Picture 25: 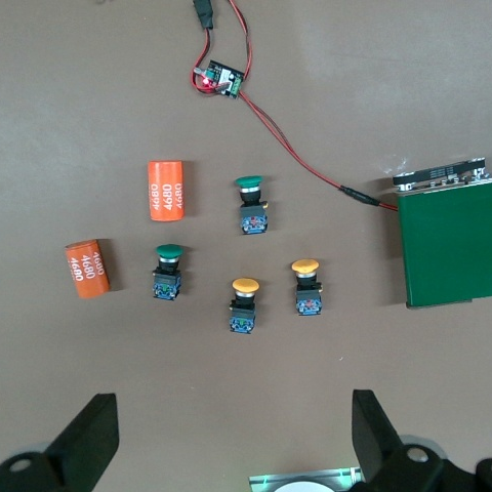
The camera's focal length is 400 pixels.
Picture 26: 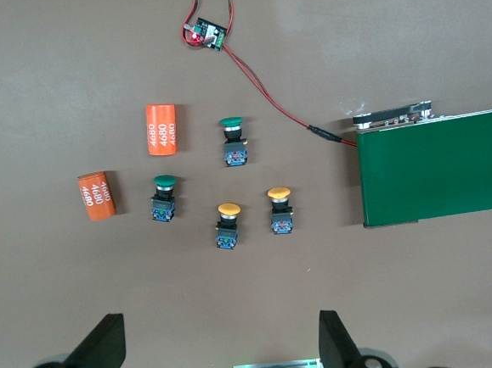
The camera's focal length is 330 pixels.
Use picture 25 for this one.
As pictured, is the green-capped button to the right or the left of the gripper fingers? left
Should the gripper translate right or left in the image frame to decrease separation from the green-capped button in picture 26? left
